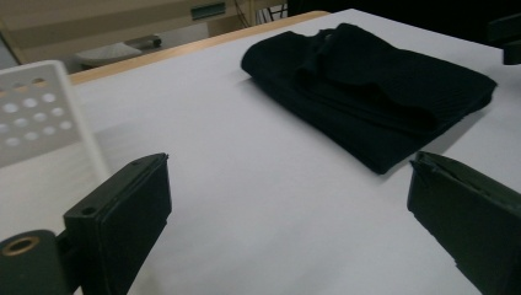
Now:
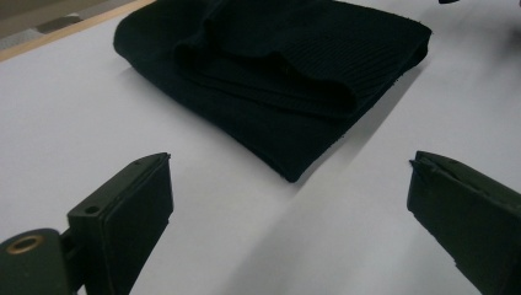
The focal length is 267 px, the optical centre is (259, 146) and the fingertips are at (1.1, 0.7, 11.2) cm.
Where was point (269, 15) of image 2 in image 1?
[363, 56]
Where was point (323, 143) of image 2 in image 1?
[407, 150]
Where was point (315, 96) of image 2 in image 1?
[401, 118]
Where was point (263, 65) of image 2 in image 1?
[358, 91]
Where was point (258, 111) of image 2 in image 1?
[356, 122]
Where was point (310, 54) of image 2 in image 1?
[399, 87]
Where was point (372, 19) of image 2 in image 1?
[448, 69]
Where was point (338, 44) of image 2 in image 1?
[421, 84]
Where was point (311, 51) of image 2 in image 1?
[400, 85]
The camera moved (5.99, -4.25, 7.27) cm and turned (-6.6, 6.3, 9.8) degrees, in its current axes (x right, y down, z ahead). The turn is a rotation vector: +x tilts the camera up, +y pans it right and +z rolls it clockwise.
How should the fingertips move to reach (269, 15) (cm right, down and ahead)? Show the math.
In image 1: (363, 56)
Lens distortion: small
Without the rotation = (363, 56) rotated by (6.6, -6.3, -9.8) degrees = (315, 10)
Parallax in x = 315 − 269 = 46 px
Pixels from centre = 315 − 259 = 56 px
Depth = (focal length × move right − pixels from centre × move ahead) ÷ parallax = (267 × 5.99 − 56 × 7.27) ÷ 46 = (1599.33 − 407.12) ÷ 46 = 1192.21 ÷ 46 = 25.9 cm
Right of the camera ≈ 1.0 cm
Down from the camera ≈ -12.9 cm
From the fingertips = (right, down, depth) − fingertips = (1.0, -12.9, 25.9) − (1.1, 0.7, 11.2) = (-0.1, -13.6, 14.7) cm
If I closed now, would that point be between the fingertips? no
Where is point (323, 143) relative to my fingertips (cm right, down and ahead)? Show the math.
In image 1: (407, 150)
Lens distortion: small
Without the rotation = (407, 150) rotated by (6.6, -6.3, -9.8) degrees = (368, 98)
Parallax in x = 368 − 323 = 45 px
Pixels from centre = 368 − 259 = 109 px
Depth = (focal length × move right − pixels from centre × move ahead) ÷ parallax = (267 × 5.99 − 109 × 7.27) ÷ 45 = (1599.33 − 792.43) ÷ 45 = 806.9 ÷ 45 = 17.9 cm
Right of the camera = (x − centre x) × depth ÷ focal length = (323 − 259) × 17.9 ÷ 267 = 4.3 cm
Down from the camera = (y − centre y) × depth ÷ focal length = (143 − 146) × 17.9 ÷ 267 = -0.2 cm
From the fingertips = (right, down, depth) − fingertips = (4.3, -0.2, 17.9) − (1.1, 0.7, 11.2) = (3.2, -0.9, 6.7) cm
If I closed now, would that point be between the fingertips? no
